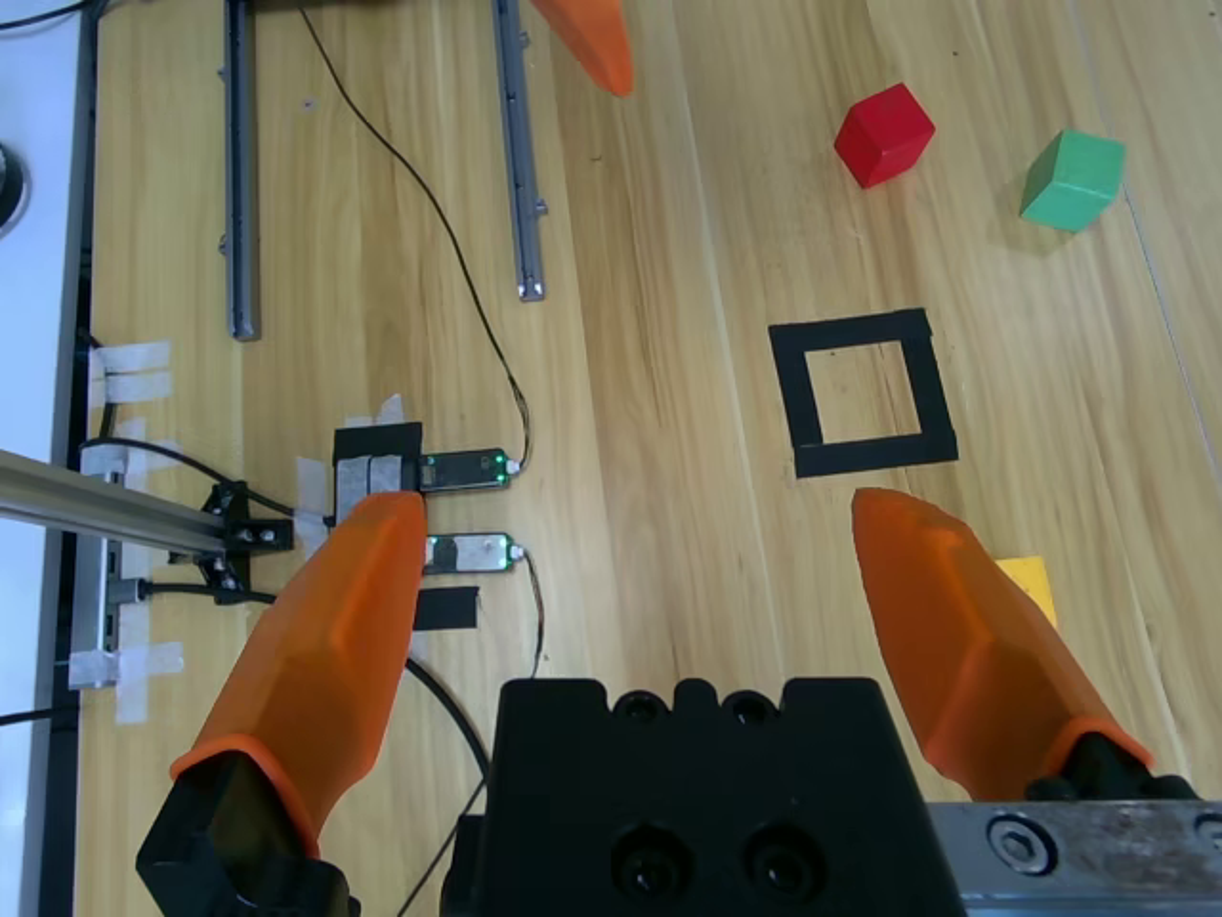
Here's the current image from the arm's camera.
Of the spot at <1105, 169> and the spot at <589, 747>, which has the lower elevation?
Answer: The spot at <1105, 169>.
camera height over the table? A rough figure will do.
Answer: 45 centimeters.
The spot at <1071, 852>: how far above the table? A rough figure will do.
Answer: 38 centimeters.
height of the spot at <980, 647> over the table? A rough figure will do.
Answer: 35 centimeters.
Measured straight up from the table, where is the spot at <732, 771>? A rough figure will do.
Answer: 38 centimeters.
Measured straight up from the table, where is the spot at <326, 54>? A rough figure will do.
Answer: 0 centimeters.
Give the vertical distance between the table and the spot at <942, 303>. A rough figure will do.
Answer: 0 centimeters.
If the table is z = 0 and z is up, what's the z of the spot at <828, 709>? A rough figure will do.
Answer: 37 centimeters.
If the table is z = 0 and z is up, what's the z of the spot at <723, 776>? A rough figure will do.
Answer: 38 centimeters.
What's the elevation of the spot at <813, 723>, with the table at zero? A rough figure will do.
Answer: 37 centimeters.
